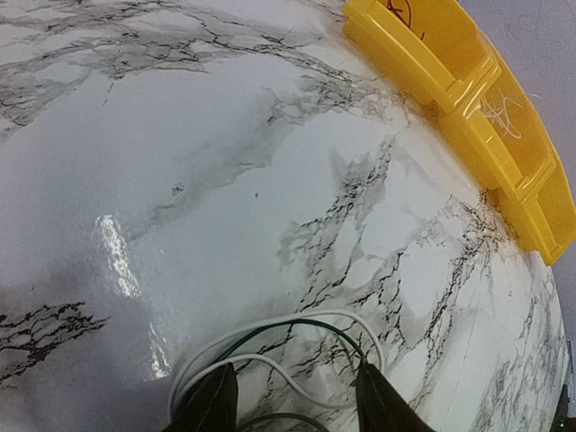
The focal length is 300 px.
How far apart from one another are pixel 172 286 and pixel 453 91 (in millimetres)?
238

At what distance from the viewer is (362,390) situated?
0.084 meters

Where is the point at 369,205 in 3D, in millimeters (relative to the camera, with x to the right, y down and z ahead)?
(41, -9, 163)

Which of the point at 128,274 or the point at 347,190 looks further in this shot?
the point at 347,190

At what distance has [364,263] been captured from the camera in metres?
0.147

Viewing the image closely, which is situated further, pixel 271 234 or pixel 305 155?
pixel 305 155

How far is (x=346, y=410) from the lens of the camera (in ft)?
0.380

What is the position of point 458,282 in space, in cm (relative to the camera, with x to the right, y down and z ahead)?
(11.7, 4.3, 19.2)

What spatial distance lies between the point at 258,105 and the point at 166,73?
4.8 cm

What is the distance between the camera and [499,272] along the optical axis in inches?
9.47

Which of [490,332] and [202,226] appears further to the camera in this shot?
[490,332]

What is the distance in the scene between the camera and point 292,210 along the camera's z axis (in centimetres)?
13.5

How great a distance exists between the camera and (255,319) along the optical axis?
11.0 cm

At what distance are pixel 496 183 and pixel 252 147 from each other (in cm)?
25.2

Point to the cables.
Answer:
(276, 364)

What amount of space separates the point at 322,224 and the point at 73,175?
0.108 metres

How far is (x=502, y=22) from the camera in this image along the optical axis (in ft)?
1.250

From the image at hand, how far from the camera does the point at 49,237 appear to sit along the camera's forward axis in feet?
0.259
